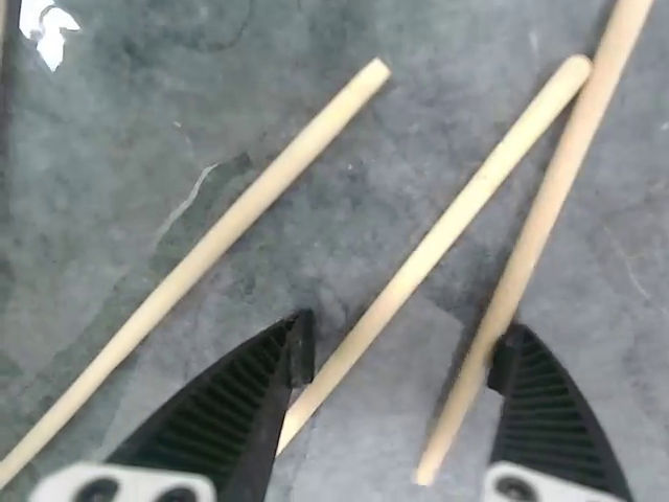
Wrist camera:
Work out whether the spot at (x=436, y=15) or the spot at (x=507, y=252) is the more distant one.

The spot at (x=507, y=252).

What is the distance between the spot at (x=436, y=15) and the spot at (x=507, y=252), measured point to point in inches?

2.1in.

Camera distance of the spot at (x=220, y=82) in inches?

3.6in.

Okay, the spot at (x=177, y=261) versus the spot at (x=571, y=465): which one's closer to the camera?

The spot at (x=571, y=465).

What's the distance from my viewpoint to the spot at (x=137, y=45) in inches?

3.5in.

